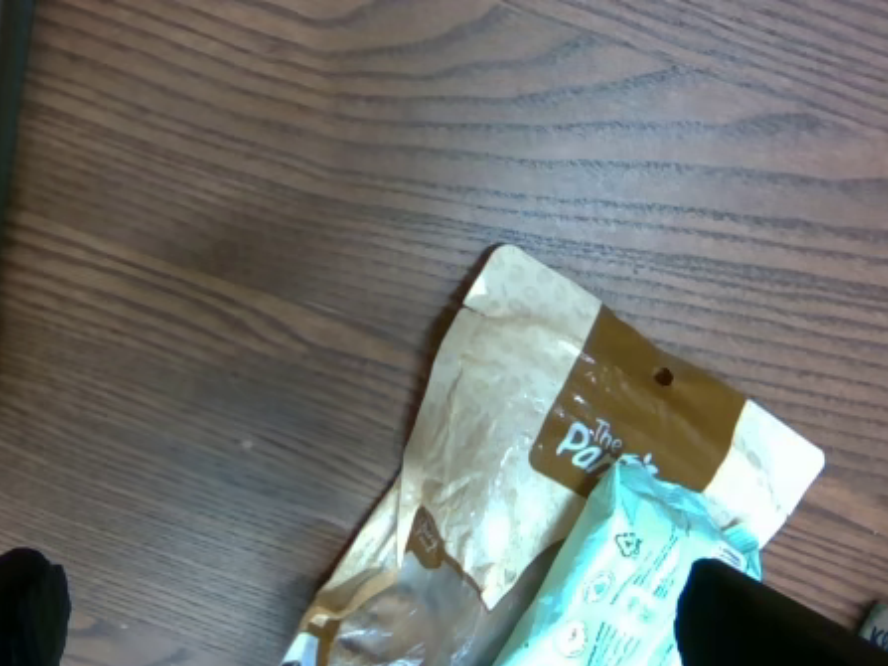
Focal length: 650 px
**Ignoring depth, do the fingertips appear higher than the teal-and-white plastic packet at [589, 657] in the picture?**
Yes.

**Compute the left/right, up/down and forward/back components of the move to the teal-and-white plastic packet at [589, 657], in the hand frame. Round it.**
Right by 8 cm, then down by 11 cm, then forward by 8 cm.

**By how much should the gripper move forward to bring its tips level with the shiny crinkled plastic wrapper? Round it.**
Roughly 12 cm.

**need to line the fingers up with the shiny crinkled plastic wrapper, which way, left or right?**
Right.

